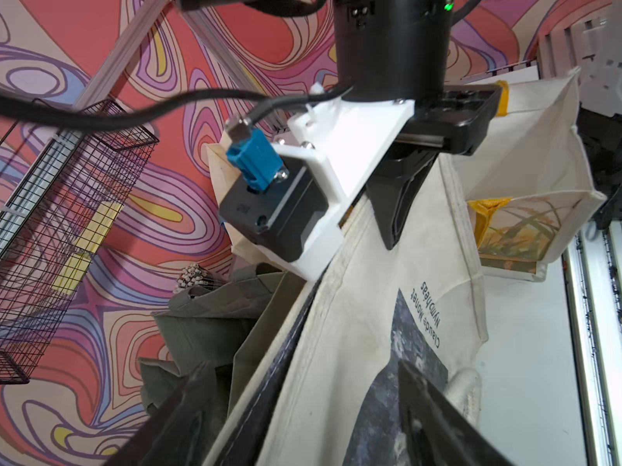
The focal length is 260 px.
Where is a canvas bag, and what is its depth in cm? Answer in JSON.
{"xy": [533, 198], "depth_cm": 25.4}
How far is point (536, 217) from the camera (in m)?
0.293
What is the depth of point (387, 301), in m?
0.179
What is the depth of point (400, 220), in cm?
17.5
